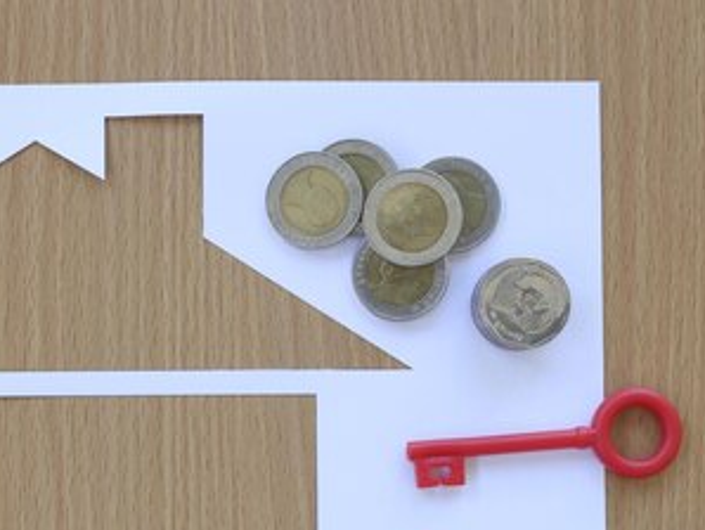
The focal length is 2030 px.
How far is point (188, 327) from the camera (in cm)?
55.0
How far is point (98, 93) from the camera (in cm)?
55.0
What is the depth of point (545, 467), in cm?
54.8
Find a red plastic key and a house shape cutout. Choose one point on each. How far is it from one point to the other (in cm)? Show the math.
Red plastic key: pixel (592, 436), depth ≈ 54.3 cm
House shape cutout: pixel (41, 315), depth ≈ 55.1 cm
Gap in the image plane ≈ 15.1 cm
Depth gap = 55.1 - 54.3 = 0.8 cm
Total distance = √(gap in the image plane² + depth gap²) = √(15.1² + 0.8²) = 15.1 cm
